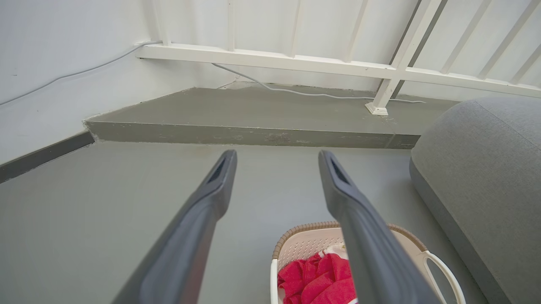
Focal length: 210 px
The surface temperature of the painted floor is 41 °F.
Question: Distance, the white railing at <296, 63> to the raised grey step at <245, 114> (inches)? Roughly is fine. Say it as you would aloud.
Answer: nine inches

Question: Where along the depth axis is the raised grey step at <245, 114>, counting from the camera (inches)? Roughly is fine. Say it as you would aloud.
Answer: twenty-eight inches

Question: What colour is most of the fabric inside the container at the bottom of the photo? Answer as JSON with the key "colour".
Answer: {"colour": "red"}

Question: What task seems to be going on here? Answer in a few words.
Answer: Handling a laundry basket

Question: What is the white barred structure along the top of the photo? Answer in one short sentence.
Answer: It is a railing.

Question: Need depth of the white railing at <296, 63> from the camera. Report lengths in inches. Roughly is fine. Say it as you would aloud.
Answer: twenty-six inches

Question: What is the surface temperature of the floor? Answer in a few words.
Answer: 41 °F

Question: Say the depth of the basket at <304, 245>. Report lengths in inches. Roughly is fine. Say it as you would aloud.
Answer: sixteen inches

